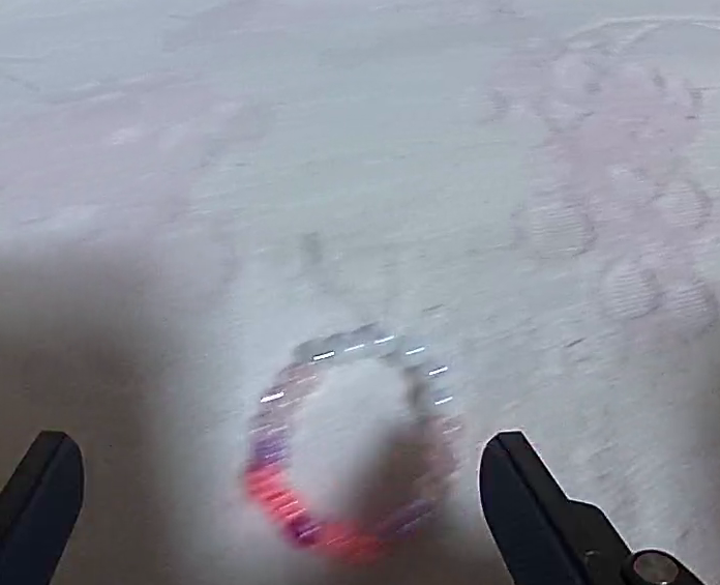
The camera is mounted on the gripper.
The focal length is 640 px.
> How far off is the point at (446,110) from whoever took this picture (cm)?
20.2 cm
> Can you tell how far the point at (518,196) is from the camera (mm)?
181 mm
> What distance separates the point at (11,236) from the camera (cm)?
16.0 cm
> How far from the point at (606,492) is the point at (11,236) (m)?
0.168 m
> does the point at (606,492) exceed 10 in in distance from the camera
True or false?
false
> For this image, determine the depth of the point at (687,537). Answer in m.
0.125 m
